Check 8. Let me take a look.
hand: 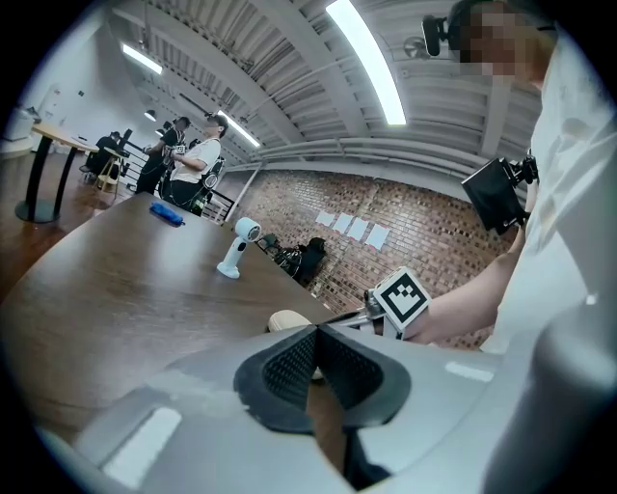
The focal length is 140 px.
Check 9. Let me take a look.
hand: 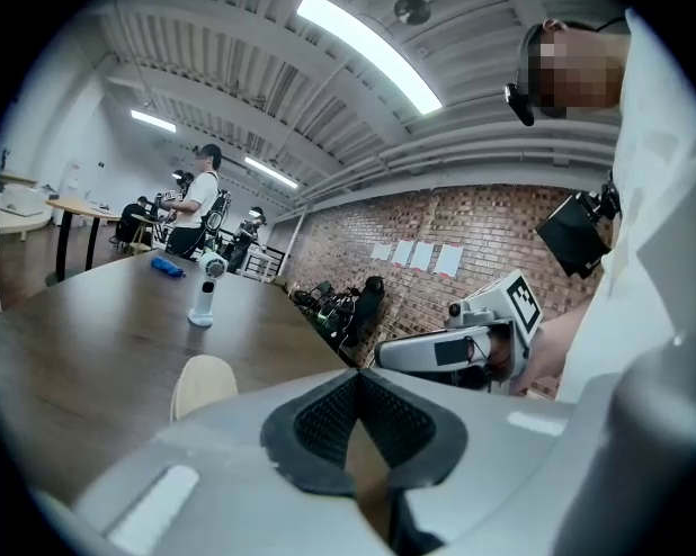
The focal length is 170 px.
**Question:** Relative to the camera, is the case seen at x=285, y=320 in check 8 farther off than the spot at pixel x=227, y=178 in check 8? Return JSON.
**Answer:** {"result": false}

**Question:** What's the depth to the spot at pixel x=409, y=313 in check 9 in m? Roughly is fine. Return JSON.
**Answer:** {"result_m": 1.5}

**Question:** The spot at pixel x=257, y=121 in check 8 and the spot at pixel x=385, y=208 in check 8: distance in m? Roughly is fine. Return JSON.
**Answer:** {"result_m": 3.6}

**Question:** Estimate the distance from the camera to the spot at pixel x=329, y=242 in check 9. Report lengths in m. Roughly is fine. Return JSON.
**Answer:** {"result_m": 3.2}

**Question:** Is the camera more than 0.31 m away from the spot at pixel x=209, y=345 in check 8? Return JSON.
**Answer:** {"result": false}

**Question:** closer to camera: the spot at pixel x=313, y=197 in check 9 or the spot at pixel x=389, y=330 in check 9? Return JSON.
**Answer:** {"result": "spot at pixel x=389, y=330 in check 9"}

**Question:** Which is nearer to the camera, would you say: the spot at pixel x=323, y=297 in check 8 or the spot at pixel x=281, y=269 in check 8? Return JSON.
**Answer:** {"result": "spot at pixel x=281, y=269 in check 8"}

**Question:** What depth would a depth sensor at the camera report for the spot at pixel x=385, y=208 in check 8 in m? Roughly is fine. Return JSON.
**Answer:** {"result_m": 1.7}

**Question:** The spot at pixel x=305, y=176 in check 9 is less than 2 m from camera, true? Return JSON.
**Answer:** {"result": false}

